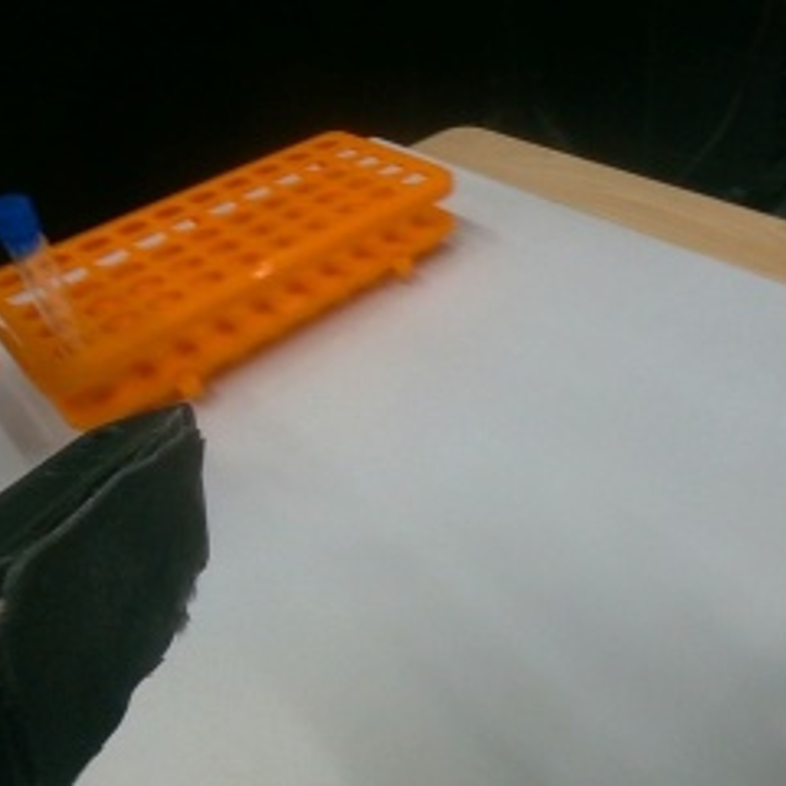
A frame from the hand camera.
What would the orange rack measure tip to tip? Estimated 0.232 m.
